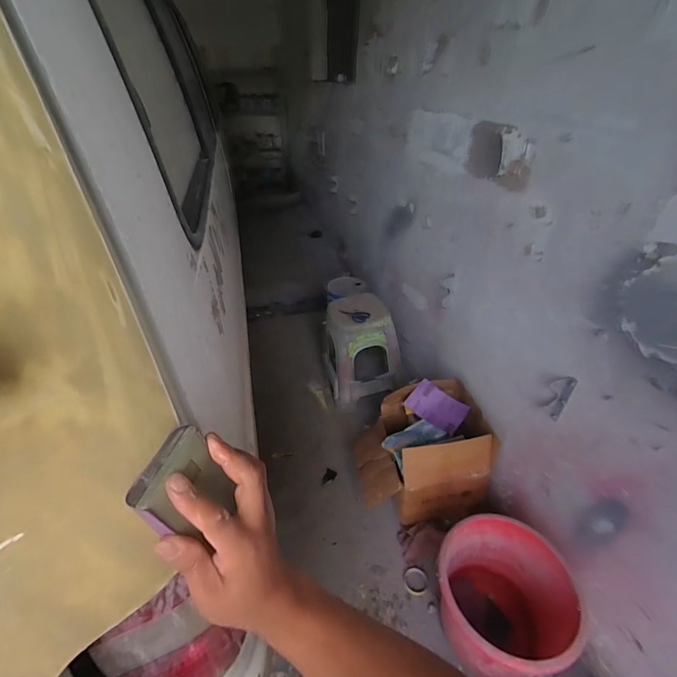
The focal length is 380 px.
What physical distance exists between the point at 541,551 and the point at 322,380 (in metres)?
1.49

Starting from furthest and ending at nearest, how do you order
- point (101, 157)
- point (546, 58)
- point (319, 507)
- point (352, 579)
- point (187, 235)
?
point (319, 507), point (352, 579), point (546, 58), point (187, 235), point (101, 157)

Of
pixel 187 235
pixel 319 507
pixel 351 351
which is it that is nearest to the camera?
pixel 187 235

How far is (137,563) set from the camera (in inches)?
11.30

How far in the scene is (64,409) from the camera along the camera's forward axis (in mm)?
239

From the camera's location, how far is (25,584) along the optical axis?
0.25 metres

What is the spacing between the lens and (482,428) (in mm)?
1457

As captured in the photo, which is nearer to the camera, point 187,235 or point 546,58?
point 187,235

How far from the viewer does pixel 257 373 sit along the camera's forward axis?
72.98 inches

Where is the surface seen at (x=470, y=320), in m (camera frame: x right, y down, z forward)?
(0.509, -0.072, 1.473)

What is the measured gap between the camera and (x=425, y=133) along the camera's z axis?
170.9 centimetres

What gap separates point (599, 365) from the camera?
3.149ft

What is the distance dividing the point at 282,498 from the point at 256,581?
4.396 feet

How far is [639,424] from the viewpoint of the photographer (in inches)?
35.25

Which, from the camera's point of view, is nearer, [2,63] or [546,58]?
[2,63]

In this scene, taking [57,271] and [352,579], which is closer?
[57,271]

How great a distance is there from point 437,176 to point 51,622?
178.9 cm

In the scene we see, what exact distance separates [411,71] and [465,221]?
0.90m

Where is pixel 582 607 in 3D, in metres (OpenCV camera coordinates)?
(0.698, 0.768, 1.119)

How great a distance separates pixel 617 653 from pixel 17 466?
1.45 m

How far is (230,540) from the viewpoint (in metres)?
0.28

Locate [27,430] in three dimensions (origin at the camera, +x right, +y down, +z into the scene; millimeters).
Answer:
(-192, 56, 228)

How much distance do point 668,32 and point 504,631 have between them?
159.0 centimetres
